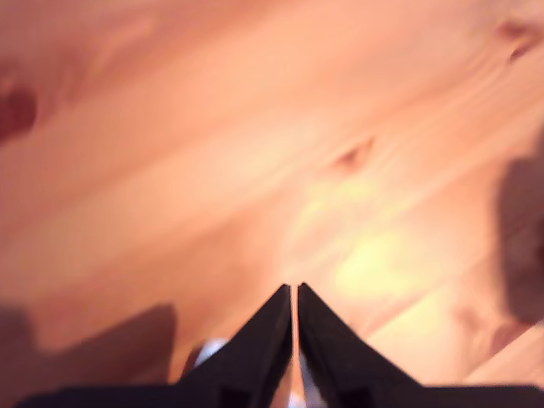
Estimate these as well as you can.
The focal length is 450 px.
(1) Measure the straight-line distance from the surface at (226,255) to the surface at (20,317). (Unit: centimetres) Reply in plain English.
Solution: The distance is about 10.5 cm.
(2) How far off is the surface at (508,5) from the surface at (277,395)? (Unit: centimetres) Reply in plain English.
Solution: Around 31.1 cm.
(3) What is the depth value of the surface at (226,255)? (Unit: centimetres) Reply in plain English.
Solution: 24.4 cm.
(4) Distance of the surface at (532,117) from the lens? (Unit: centimetres) Reply in plain English.
Solution: It's about 28.6 cm away.
(5) Any idea how far the surface at (532,117) is from the surface at (423,347)? (Unit: centimetres) Reply in plain English.
Solution: Somewhere around 16.4 cm.
